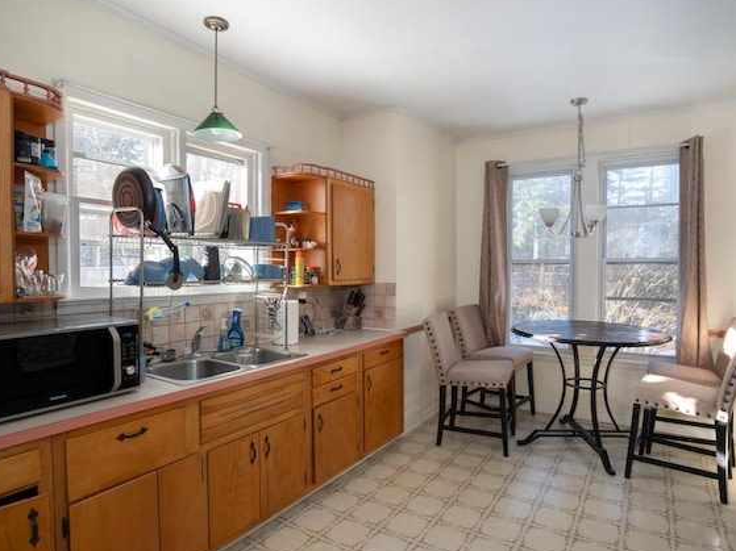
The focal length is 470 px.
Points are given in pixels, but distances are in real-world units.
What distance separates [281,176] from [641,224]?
2.97 m

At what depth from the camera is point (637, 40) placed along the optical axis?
259 centimetres

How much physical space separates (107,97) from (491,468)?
313cm

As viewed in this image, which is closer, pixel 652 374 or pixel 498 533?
pixel 498 533

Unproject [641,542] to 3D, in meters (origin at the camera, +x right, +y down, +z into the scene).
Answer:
(1.37, 1.34, 2.27)

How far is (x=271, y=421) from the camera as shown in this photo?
95.6 inches

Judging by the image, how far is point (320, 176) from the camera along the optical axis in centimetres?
325

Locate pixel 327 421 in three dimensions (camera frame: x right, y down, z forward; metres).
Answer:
(-0.24, 0.88, 2.82)

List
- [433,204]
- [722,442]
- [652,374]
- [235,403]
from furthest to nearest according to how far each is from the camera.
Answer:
[433,204] > [652,374] > [722,442] > [235,403]

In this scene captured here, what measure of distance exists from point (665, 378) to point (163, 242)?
3150mm

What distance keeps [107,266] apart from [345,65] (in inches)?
71.9

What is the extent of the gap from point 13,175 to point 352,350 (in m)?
1.92

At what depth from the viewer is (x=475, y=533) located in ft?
7.86

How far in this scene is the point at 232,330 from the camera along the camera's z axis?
2849 millimetres

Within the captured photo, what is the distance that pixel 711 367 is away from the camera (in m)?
3.46

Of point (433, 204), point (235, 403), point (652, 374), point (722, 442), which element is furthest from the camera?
point (433, 204)

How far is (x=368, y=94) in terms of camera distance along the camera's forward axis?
3.47m

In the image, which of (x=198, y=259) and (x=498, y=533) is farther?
(x=198, y=259)

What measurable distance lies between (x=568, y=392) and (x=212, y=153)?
11.4ft

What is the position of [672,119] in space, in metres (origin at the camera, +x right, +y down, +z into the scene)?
(2.44, -1.25, 3.69)

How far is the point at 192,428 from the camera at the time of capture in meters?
2.03

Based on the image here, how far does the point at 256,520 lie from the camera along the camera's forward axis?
7.61 feet

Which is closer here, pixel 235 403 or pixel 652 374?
pixel 235 403
